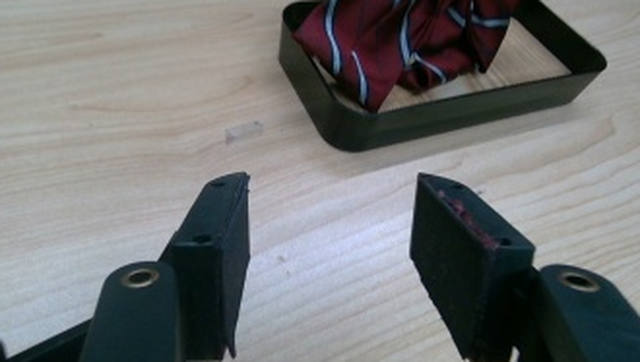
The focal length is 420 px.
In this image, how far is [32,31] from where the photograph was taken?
234mm

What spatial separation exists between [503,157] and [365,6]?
0.388 ft

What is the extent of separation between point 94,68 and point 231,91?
0.256 feet

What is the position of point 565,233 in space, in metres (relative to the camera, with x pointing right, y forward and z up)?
(0.129, 0.229, -0.028)

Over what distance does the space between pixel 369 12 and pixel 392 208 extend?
0.347 ft

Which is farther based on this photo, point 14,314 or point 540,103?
point 540,103

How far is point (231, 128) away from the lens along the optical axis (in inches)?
8.80

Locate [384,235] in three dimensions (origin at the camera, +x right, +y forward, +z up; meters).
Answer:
(0.031, 0.205, -0.026)

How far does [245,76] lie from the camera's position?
250 millimetres

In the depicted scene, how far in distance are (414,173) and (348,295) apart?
0.271 ft

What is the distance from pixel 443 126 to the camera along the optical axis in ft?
0.81

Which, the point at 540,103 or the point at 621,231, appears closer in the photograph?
the point at 621,231

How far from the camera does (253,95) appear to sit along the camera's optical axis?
0.793 ft

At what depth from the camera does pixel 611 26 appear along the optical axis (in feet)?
1.25

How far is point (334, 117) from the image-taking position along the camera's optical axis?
0.705 ft

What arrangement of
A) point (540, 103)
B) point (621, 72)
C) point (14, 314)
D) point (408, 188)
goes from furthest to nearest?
point (621, 72), point (540, 103), point (408, 188), point (14, 314)

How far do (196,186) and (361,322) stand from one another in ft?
0.32

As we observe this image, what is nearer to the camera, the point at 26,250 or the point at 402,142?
the point at 26,250

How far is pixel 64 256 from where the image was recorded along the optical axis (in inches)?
6.51

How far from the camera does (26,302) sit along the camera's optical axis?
0.499 ft

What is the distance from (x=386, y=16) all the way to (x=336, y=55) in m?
0.04

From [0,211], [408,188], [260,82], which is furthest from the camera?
[260,82]

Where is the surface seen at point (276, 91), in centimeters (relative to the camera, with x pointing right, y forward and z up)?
(-2.6, 24.7, 5.2)
